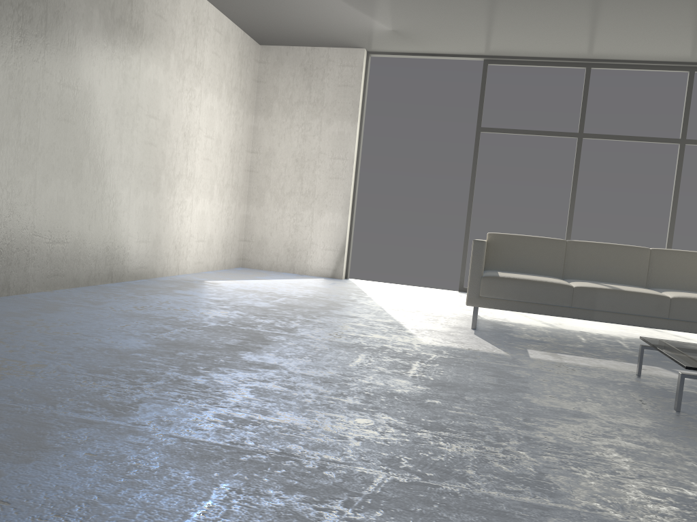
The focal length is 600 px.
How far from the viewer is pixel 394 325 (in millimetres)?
3848

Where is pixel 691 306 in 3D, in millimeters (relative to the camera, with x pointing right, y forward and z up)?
(2084, 3671, -275)

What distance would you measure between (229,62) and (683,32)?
412 cm

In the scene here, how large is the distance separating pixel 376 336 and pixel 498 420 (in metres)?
1.38

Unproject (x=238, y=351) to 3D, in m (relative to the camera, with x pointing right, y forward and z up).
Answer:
(-0.49, 2.70, -0.40)

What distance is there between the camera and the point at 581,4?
15.5 feet

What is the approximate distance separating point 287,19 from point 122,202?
8.19 feet

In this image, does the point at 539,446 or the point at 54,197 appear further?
the point at 54,197

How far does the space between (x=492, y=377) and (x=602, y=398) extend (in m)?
0.45

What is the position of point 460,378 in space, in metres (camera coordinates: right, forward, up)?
(0.48, 2.59, -0.51)

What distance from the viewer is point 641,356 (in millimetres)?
3002

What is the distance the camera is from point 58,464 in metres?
1.39

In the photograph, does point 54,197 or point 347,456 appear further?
point 54,197

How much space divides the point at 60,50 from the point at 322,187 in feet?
10.8

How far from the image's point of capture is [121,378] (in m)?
2.11

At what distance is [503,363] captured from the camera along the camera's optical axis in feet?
9.79

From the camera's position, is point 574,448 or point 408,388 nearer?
point 574,448

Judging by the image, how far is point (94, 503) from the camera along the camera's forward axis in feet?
4.02

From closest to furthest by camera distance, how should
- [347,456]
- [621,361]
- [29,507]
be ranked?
[29,507]
[347,456]
[621,361]

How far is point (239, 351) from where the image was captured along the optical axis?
8.88 ft

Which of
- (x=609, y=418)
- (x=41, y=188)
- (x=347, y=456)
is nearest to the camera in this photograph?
(x=347, y=456)

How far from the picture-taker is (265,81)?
22.1ft

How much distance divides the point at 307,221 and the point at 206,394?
4743 millimetres
